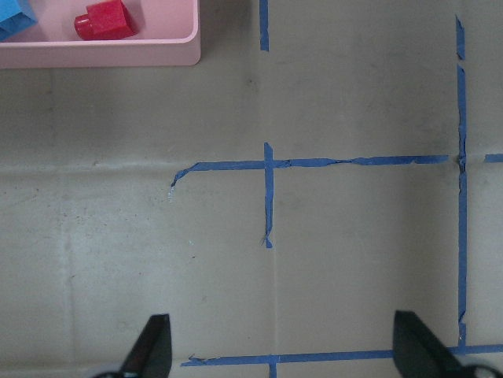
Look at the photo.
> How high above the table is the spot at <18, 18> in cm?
It's 2.6 cm up.
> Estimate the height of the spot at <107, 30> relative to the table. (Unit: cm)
Its height is 3.1 cm.
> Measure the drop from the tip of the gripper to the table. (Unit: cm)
The drop is 28.6 cm.
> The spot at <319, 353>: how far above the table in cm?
Its height is 0.0 cm.
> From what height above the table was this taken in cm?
It's 44.3 cm up.
